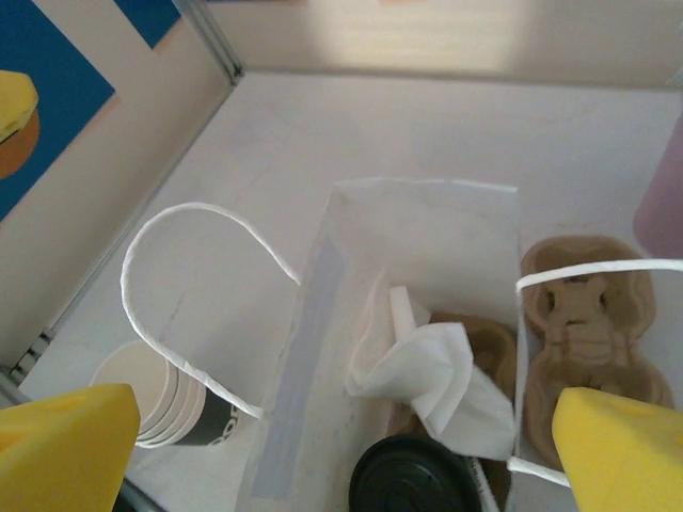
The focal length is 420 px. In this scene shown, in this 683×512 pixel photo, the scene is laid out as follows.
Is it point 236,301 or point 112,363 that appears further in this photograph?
point 236,301

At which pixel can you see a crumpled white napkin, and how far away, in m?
(438, 367), 0.285 m

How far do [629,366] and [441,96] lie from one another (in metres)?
0.467

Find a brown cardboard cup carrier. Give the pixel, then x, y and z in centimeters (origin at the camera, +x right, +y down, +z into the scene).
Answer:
(582, 321), at (23.7, 6.4, 40.6)

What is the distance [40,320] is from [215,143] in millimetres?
441

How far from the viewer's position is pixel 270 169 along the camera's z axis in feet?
2.295

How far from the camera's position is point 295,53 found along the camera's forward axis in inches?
32.01

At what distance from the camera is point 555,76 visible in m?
0.602

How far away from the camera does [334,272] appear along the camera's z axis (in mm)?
286

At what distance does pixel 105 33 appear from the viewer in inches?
27.52

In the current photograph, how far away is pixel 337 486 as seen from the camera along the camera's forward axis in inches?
12.15

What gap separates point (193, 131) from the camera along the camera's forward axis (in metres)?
0.902

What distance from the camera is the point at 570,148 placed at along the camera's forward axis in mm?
532

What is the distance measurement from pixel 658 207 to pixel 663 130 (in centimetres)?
17.5

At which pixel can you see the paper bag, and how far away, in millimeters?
[308, 351], 265 millimeters

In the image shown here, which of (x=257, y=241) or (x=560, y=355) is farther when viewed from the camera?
(x=257, y=241)

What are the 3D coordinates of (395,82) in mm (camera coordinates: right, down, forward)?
(95, -293, 706)

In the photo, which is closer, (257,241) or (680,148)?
(680,148)

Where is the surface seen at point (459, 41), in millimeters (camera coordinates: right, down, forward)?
(180, -323, 626)

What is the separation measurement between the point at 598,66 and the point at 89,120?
795mm
